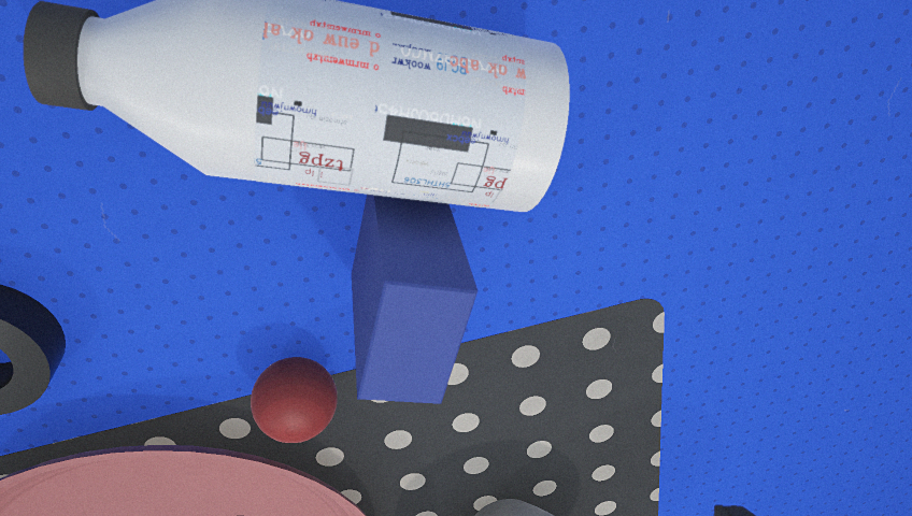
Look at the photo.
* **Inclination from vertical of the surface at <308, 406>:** 51 deg
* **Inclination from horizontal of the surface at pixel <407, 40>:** 60 deg
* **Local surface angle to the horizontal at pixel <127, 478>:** 0 deg
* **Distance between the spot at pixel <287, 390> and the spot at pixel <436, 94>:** 16 cm
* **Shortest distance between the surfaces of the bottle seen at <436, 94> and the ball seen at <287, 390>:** 10 cm
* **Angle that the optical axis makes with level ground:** 55 deg
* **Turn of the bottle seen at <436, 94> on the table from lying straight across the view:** 12 deg
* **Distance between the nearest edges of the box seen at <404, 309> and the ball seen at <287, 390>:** 4 cm
